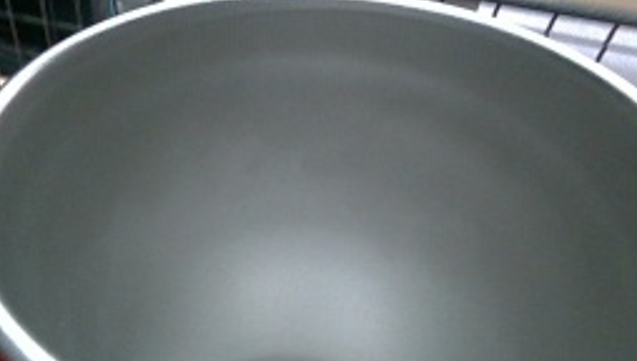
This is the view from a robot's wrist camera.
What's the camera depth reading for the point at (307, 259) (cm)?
14.1
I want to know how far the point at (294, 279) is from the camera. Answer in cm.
14.1
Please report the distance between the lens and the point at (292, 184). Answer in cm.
13.6
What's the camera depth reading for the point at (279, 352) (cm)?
14.2
